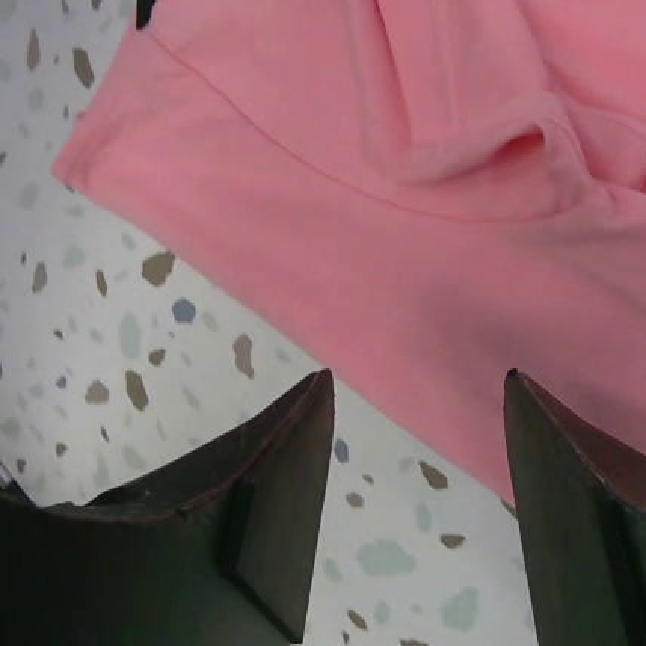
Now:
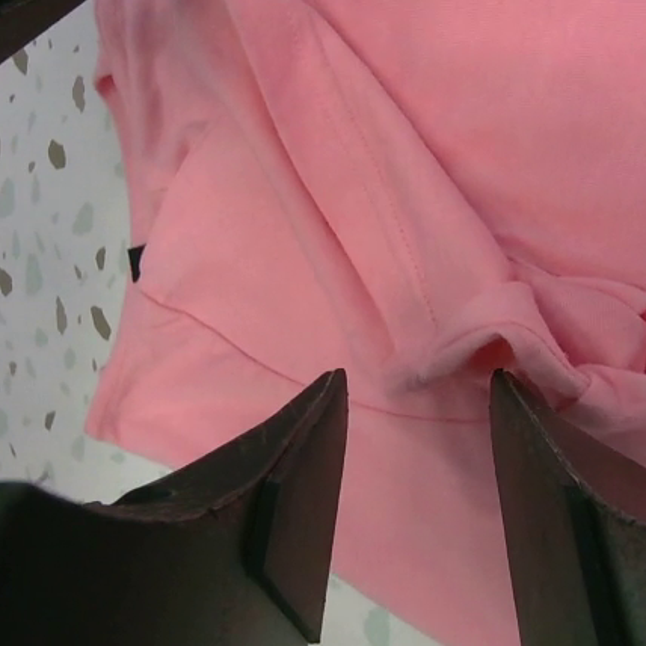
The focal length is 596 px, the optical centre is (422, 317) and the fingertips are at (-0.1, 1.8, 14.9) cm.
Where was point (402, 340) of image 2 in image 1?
[423, 135]
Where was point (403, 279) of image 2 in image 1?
[439, 78]
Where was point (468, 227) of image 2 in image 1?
[520, 37]
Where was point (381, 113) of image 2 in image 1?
out of view
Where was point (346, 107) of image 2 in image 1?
out of view
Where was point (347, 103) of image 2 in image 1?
out of view
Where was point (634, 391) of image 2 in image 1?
[629, 206]
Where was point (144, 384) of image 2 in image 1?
[128, 136]
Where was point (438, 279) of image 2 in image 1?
[475, 83]
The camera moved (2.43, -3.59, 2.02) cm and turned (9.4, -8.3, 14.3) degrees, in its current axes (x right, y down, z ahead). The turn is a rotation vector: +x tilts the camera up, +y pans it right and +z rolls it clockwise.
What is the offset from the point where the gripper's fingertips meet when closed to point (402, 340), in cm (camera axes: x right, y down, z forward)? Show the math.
Match in image 1: (423, 135)
Lens distortion: small
With the camera's turn undone = (423, 135) rotated by (-9.4, 8.3, -14.3) degrees = (476, 231)
Parallax in y = 231 - 340 = -109 px
Pixels from centre = 231 - 317 = -86 px
Depth = (focal length × move down - pixels from centre × move ahead) / parallax = (596 × (-3.59) - (-86) × 2.02) / (-109) = (-2139.64 - (-173.72)) / (-109) = -1965.92 / (-109) = 18.0 cm
Right of the camera = (x - centre x) × depth / focal length = (402 - 422) × 18.0 / 596 = -0.6 cm
Down from the camera = (y - centre y) × depth / focal length = (340 - 317) × 18.0 / 596 = 0.7 cm
Offset = (right, down, depth) - fingertips = (-0.6, 0.7, 18.0) - (-0.1, 1.8, 14.9) = (-0.5, -1.1, 3.1) cm
Is that point where the fingertips would close? no
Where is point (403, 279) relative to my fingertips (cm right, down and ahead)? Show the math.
Match in image 1: (439, 78)
Lens distortion: small
With the camera's turn undone = (439, 78) rotated by (-9.4, 8.3, -14.3) degrees = (477, 176)
Parallax in y = 176 - 279 = -103 px
Pixels from centre = 176 - 317 = -141 px
Depth = (focal length × move down - pixels from centre × move ahead) / parallax = (596 × (-3.59) - (-141) × 2.02) / (-103) = (-2139.64 - (-284.82)) / (-103) = -1854.82 / (-103) = 18.0 cm
Right of the camera = (x - centre x) × depth / focal length = (403 - 422) × 18.0 / 596 = -0.6 cm
Down from the camera = (y - centre y) × depth / focal length = (279 - 317) × 18.0 / 596 = -1.1 cm
Offset = (right, down, depth) - fingertips = (-0.6, -1.1, 18.0) - (-0.1, 1.8, 14.9) = (-0.5, -2.9, 3.1) cm
Is that point where the fingertips would close? no
